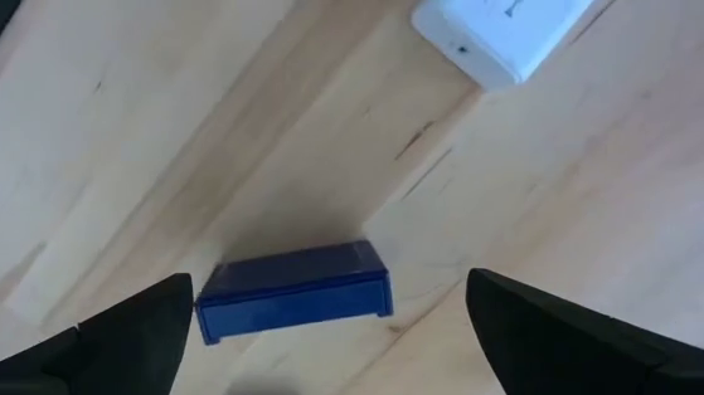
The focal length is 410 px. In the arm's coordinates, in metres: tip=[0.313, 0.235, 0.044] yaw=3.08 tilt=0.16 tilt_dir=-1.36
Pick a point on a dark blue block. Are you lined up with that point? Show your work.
Dark blue block: at (315, 284)
Spot straight below the gripper: (336, 264)
Offset right in the image ≈ -0.007 m
Offset up in the image ≈ -0.005 m
Image right, in the arm's axes = (cos(yaw), sin(yaw)) = (cos(3.08), sin(3.08)) = (-0.998, 0.062)
Image up, in the arm's axes = (-sin(yaw), cos(yaw)) = (-0.062, -0.998)
Move = offset right · image right + offset up · image up = -0.007 · (-0.998, 0.062) + (-0.005) · (-0.062, -0.998) = (0.007, 0.005) m
Target = tip + move = (0.313, 0.235) + (0.007, 0.005) = (0.320, 0.240) m
Length of the move = √(0.007² + 0.005²) = 0.009 m
Lined up (within 0.02 m)? 0.009 < 0.02, so yes
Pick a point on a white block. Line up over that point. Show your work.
White block: at (496, 35)
Spot straight below the gripper: (336, 264)
Offset right in the image ≈ 0.045 m
Offset up in the image ≈ 0.070 m
Image right, in the arm's axes = (cos(yaw), sin(yaw)) = (cos(3.08), sin(3.08)) = (-0.998, 0.062)
Image up, in the arm's axes = (-sin(yaw), cos(yaw)) = (-0.062, -0.998)
Move = offset right · image right + offset up · image up = 0.045 · (-0.998, 0.062) + 0.070 · (-0.062, -0.998) = (-0.049, -0.067) m
Target = tip + move = (0.313, 0.235) + (-0.049, -0.067) = (0.264, 0.168) m
Length of the move = √((-0.049)² + (-0.067)²) = 0.083 m
Lined up before the move (within 0.02 m)? 0.083 ≥ 0.02, so no
